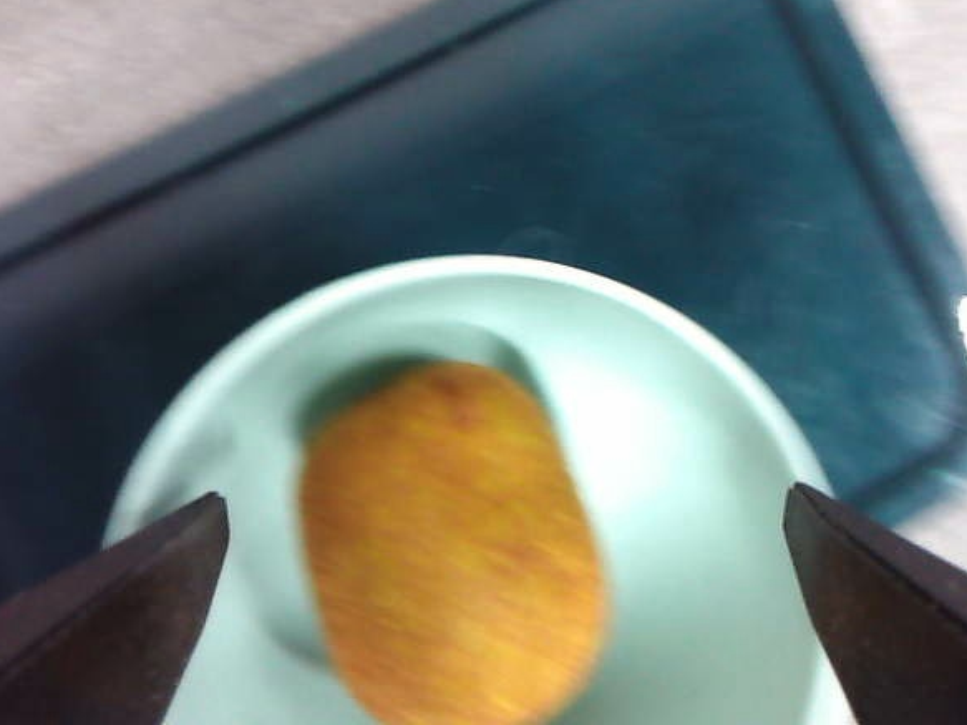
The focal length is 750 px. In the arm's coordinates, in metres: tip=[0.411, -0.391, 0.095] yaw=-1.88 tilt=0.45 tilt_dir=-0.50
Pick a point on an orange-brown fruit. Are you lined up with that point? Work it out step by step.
Orange-brown fruit: at (448, 543)
Going straight down, the gripper lands at: (508, 495)
Gap right in the picture ~ -0.011 m
Gap up in the picture ~ -0.007 m
Picture right, in the arm's axes = (cos(yaw), sin(yaw)) = (cos(-1.88), sin(-1.88)) = (-0.304, -0.953)
Picture up, in the arm's axes = (-sin(yaw), cos(yaw)) = (0.953, -0.304)
Move = gap right * picture right + gap up * picture up = -0.011 * (-0.304, -0.953) + (-0.007) * (0.953, -0.304) = (-0.003, 0.013) m
New position = tip + move = (0.411, -0.391) + (-0.003, 0.013) = (0.408, -0.378) m
Length of the move = sqrt((-0.003)**2 + 0.013**2) = 0.013 m
Lined up (within 0.02 m)? 0.013 < 0.02, so yes
